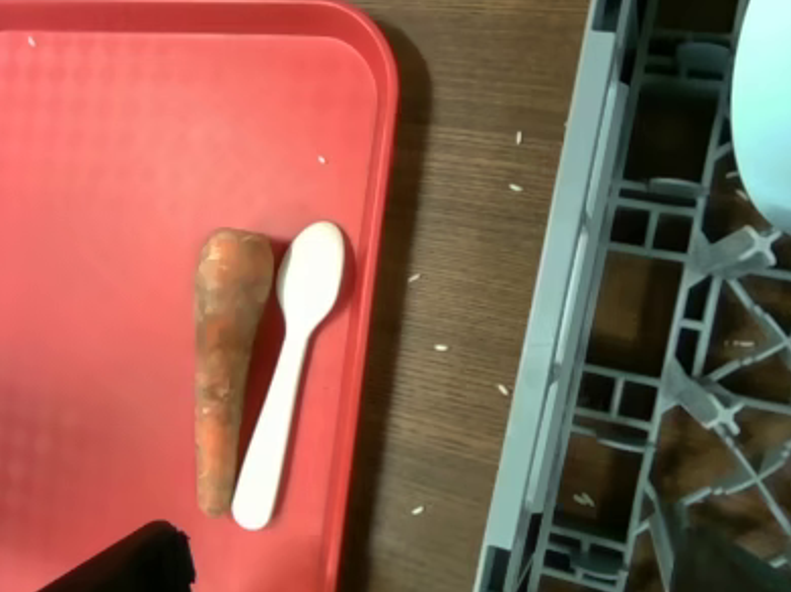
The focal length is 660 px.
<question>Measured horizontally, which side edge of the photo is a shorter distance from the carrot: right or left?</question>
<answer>left</answer>
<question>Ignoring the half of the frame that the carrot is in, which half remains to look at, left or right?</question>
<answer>right</answer>
